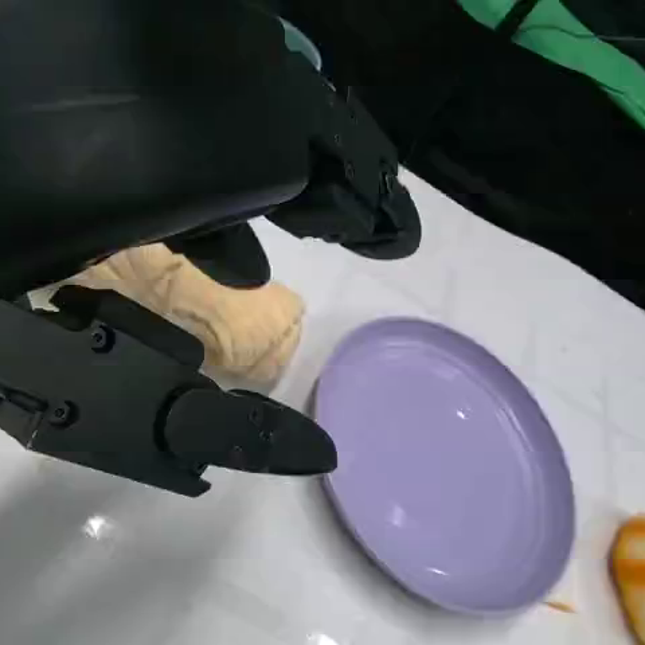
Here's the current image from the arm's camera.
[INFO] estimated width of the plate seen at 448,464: 191 mm.
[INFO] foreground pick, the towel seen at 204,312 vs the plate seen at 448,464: The towel.
